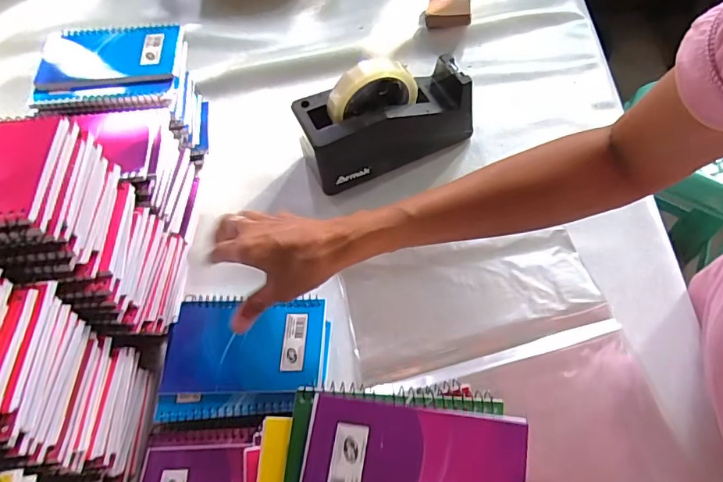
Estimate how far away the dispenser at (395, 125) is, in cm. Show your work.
Opposite edges: (303, 151), (472, 99)
Physical size ≈ 20.1 cm
Size in pixels = sqrt((472 - 303)^2 + (151 - 99)^2) = 177 px
Focal length ≈ 470 px
Depth = focal length * physical size / size in pixels = 470 * 20.1 / 177 = 53.4 cm
